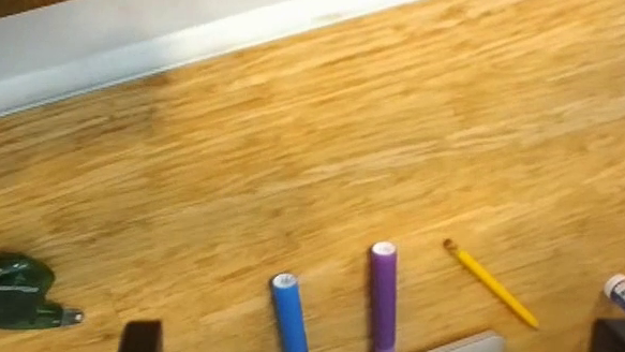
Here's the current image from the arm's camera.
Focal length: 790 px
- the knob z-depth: knob not visible
- blue marker visible: yes
- foreground pick, pixel (161, 84) vs pixel (523, 55): pixel (161, 84)
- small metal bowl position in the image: small metal bowl not visible
- purple marker pixel: (383, 304)
